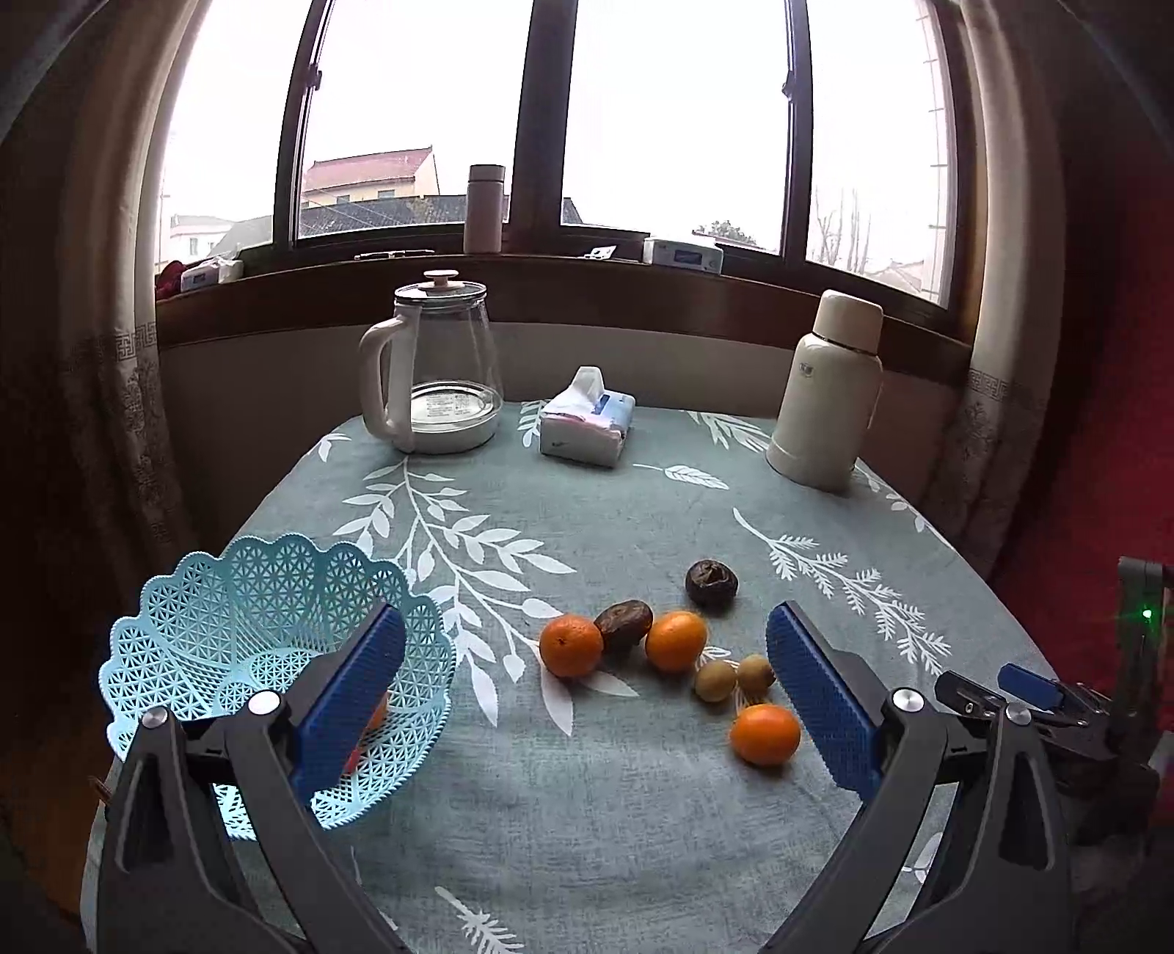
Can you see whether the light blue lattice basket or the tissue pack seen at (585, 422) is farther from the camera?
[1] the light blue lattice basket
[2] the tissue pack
2
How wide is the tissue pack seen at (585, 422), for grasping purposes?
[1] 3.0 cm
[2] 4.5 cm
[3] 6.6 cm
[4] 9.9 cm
4
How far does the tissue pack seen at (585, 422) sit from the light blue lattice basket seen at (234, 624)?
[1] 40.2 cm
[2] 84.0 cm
1
